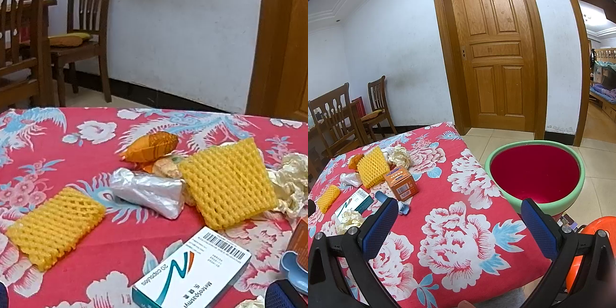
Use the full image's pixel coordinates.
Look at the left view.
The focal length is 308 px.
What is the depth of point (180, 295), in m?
0.204
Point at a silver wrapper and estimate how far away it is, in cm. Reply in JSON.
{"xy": [147, 191], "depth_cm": 29.3}
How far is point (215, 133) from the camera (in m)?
0.452
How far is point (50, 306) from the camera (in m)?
0.215
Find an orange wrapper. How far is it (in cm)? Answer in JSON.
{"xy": [152, 147], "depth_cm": 32.8}
